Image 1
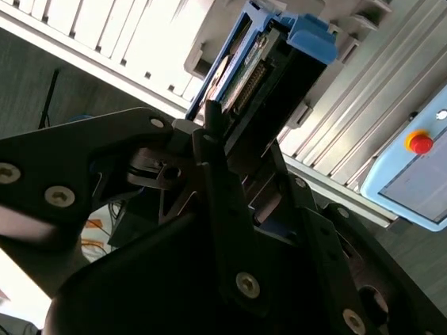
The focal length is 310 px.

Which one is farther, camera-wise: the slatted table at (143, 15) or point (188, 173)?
slatted table at (143, 15)
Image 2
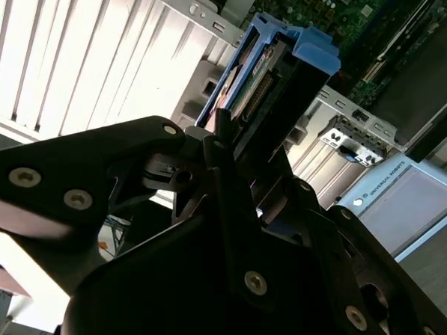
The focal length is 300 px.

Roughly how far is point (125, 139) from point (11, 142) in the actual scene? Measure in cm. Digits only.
169.6
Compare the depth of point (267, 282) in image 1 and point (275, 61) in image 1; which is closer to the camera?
point (267, 282) in image 1
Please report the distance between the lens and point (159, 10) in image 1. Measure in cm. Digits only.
42.2
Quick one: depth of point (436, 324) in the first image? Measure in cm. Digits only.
9.0
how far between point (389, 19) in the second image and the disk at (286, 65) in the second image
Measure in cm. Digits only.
34.4
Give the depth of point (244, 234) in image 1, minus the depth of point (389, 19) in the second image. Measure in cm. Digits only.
-29.1
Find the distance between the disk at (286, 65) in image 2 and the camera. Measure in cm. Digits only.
12.4
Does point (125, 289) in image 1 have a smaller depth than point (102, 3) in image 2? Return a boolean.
true
